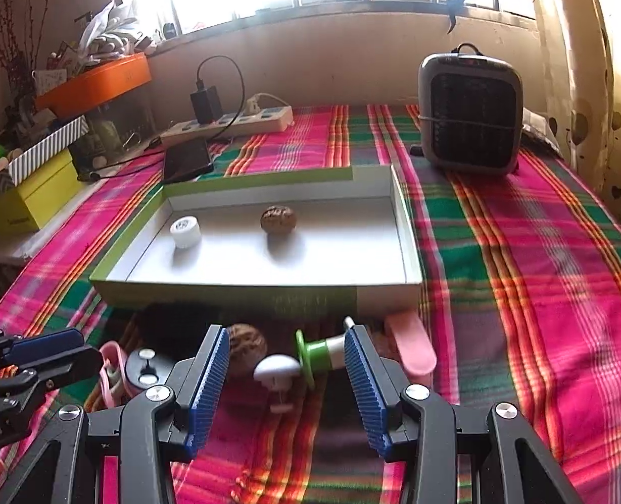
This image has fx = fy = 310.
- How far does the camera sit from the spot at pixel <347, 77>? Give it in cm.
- 55.7 centimeters.
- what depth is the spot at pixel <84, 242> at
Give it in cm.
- 31.6 centimeters.
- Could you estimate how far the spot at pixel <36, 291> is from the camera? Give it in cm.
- 25.6 centimeters.
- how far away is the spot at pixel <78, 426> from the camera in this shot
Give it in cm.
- 5.2 centimeters.
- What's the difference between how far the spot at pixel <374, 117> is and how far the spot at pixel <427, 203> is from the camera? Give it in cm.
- 21.6 centimeters.
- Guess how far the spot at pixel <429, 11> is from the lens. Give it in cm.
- 43.6 centimeters.
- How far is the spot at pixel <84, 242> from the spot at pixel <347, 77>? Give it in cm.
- 55.1 centimeters.
